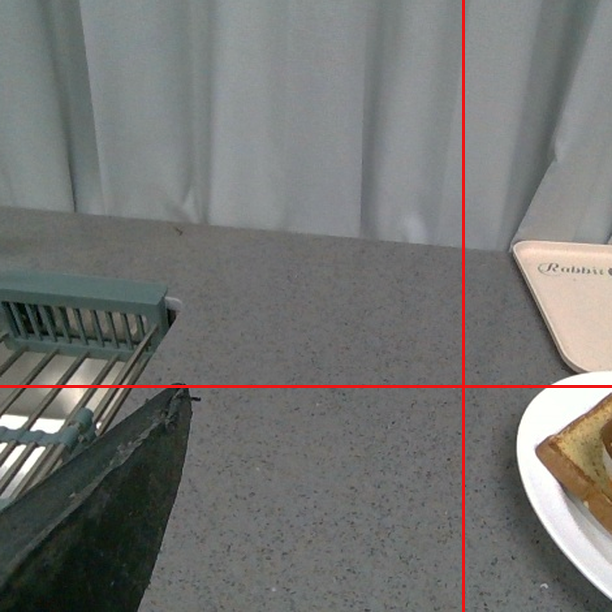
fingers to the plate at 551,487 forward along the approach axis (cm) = 17
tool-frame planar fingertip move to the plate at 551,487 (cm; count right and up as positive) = 13, -22
